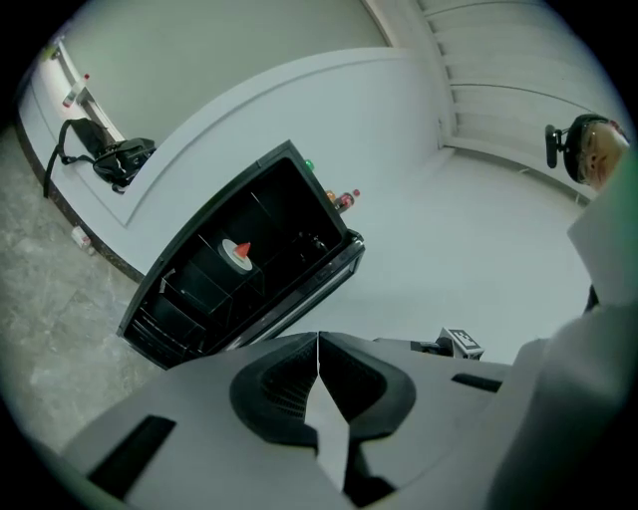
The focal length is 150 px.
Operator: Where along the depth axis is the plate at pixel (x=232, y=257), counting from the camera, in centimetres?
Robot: 51.2 centimetres.
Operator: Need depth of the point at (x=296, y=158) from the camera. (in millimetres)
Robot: 394 millimetres.
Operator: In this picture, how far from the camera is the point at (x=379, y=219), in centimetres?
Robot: 100.2 centimetres.
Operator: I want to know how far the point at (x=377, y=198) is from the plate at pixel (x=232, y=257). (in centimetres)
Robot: 98.5 centimetres.
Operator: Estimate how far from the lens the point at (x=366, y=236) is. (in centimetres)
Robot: 97.6 centimetres.
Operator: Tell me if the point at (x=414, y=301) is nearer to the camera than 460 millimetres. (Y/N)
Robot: N.
